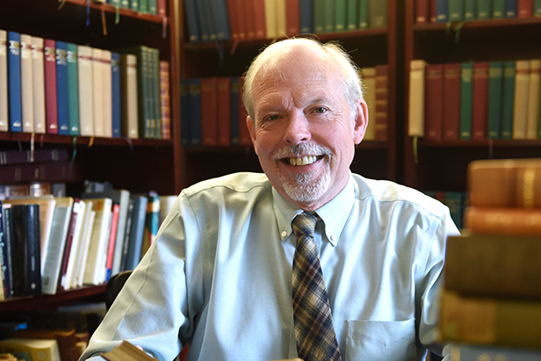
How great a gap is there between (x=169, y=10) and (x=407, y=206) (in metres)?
1.50

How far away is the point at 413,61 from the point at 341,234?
125cm

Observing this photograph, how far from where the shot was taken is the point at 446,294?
546mm

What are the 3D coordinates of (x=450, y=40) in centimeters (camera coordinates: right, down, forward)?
(75, -58, 268)

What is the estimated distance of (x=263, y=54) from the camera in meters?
1.56

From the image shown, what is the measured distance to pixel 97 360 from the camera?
4.26 ft

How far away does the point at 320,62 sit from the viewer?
151cm

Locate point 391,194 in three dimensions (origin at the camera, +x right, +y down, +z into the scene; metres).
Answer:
(0.29, 0.03, 1.52)

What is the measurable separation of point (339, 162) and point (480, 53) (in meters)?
1.51

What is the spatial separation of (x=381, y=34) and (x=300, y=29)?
1.09 feet

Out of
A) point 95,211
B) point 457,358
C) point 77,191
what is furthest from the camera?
point 77,191

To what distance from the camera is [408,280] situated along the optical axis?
138 cm

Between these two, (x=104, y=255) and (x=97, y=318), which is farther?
(x=104, y=255)

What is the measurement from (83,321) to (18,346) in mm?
230

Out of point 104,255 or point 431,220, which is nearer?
point 431,220

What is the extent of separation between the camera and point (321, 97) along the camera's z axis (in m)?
1.50

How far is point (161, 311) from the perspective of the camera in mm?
1372

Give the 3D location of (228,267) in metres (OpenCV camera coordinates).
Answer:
(-0.09, 0.19, 1.42)

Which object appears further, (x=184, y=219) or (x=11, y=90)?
(x=11, y=90)

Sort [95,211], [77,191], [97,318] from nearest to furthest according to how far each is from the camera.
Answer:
[97,318]
[95,211]
[77,191]

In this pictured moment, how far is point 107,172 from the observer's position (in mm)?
2717

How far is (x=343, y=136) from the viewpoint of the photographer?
1513 mm

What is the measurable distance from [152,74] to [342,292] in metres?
1.44
